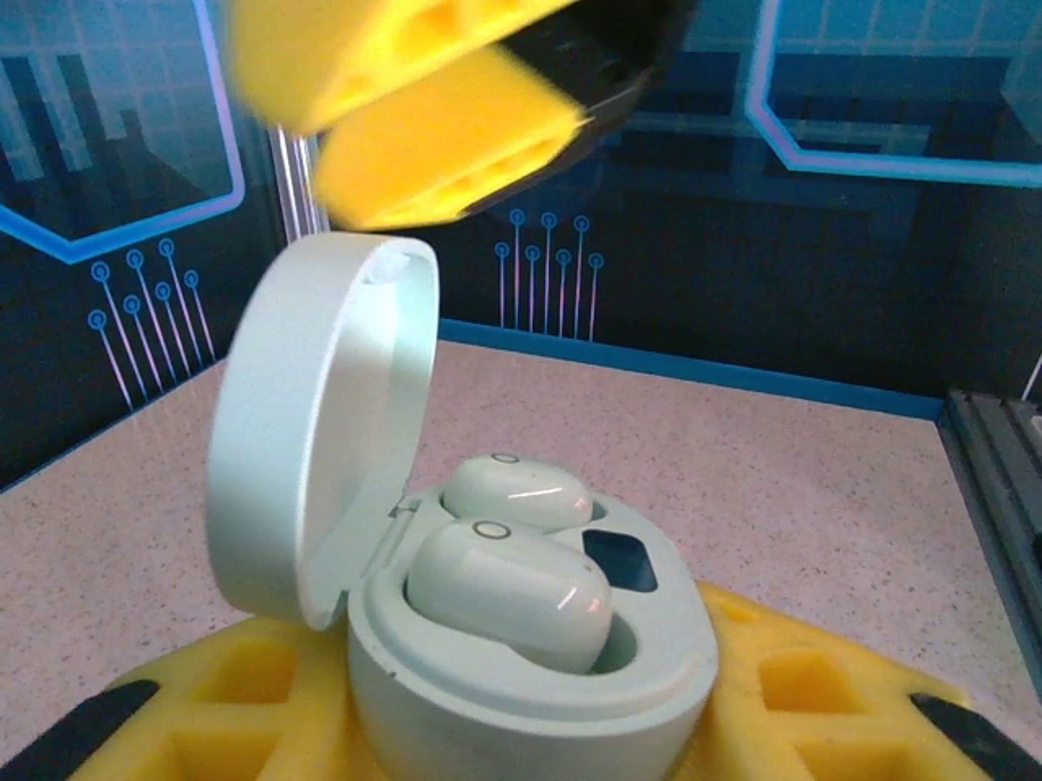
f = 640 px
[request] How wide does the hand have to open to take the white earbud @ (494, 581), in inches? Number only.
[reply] 0.4
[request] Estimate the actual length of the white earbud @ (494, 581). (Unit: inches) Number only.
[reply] 0.8
